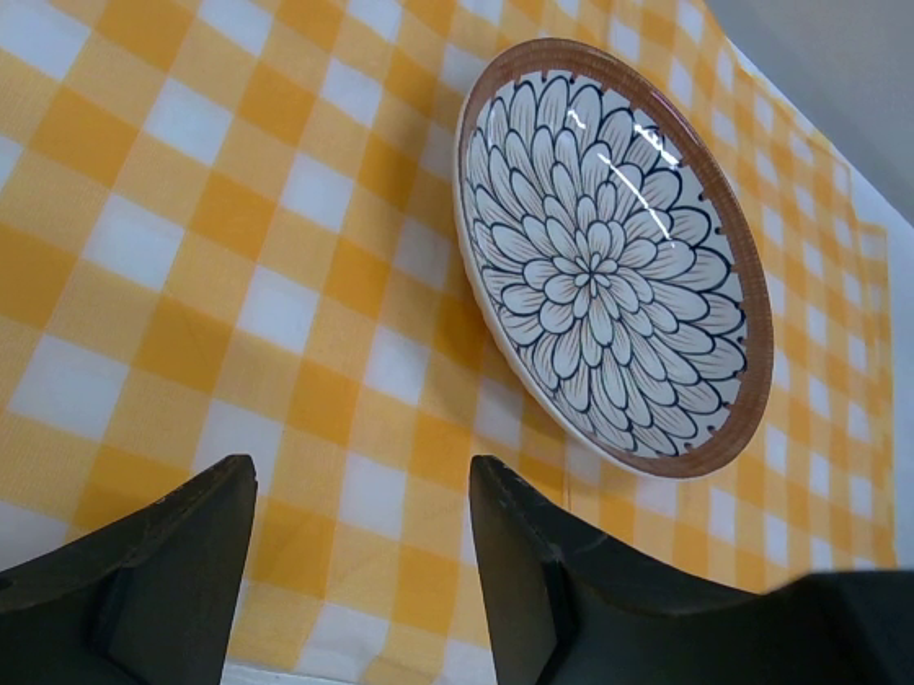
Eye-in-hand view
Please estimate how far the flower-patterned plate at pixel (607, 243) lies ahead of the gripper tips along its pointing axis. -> About 17.8 centimetres
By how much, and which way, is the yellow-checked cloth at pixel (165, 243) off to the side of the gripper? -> Left by 6.7 centimetres
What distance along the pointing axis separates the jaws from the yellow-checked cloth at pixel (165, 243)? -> About 8.5 centimetres
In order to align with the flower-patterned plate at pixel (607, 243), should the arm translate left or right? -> Right
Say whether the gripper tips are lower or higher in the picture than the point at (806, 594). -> Higher
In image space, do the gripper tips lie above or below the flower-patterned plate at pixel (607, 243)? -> Below
